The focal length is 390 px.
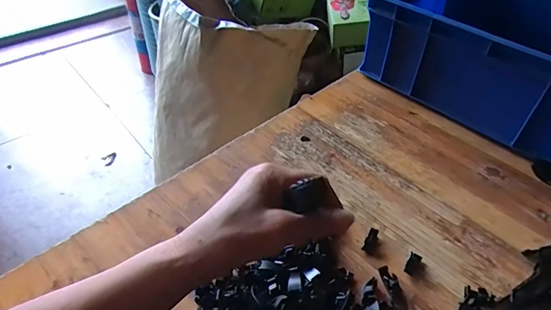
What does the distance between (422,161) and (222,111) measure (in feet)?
1.909

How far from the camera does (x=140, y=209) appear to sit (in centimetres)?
39.5

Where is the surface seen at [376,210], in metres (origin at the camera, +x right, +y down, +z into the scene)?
(0.107, 0.060, 0.411)

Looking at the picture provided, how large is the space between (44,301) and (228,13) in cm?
93.6

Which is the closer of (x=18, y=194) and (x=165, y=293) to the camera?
(x=165, y=293)

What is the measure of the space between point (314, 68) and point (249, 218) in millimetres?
1316

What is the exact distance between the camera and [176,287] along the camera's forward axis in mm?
257

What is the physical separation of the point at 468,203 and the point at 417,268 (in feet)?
0.367

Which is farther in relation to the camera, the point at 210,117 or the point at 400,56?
the point at 210,117

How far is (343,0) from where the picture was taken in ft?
4.326

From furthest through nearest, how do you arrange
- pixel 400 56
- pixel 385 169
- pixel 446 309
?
pixel 400 56 → pixel 385 169 → pixel 446 309

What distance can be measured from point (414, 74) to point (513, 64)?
0.123 meters

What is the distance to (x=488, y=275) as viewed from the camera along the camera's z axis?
36.2 centimetres

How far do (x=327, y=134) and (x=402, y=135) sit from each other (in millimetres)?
97

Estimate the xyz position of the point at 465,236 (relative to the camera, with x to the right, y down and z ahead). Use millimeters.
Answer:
(193, 82, 391)

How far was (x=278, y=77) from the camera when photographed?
3.120ft

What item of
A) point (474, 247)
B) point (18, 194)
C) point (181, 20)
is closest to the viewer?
point (474, 247)

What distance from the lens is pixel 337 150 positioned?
0.476 metres

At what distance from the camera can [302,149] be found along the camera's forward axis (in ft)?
1.562

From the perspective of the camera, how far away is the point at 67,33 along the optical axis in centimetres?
170.7

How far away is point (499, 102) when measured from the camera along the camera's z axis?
1.517 feet

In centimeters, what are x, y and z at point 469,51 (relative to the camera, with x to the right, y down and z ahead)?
(22.7, -12.2, 45.3)
